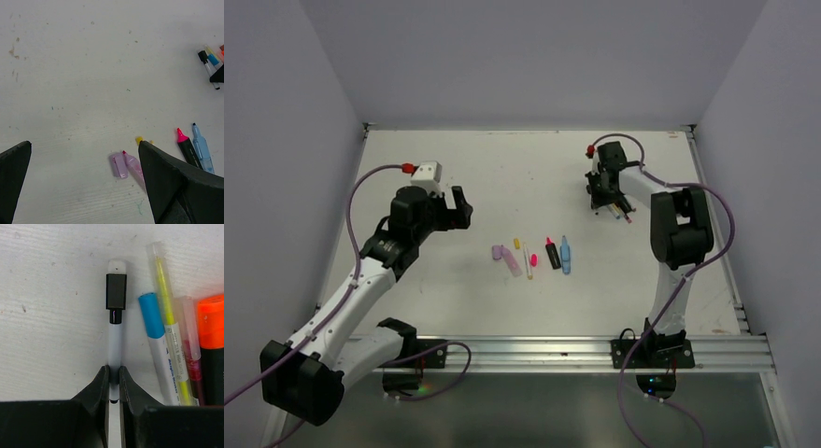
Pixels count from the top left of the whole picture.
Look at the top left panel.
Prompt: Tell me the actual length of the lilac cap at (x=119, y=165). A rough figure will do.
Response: 4 centimeters

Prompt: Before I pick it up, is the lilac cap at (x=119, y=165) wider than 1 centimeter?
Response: yep

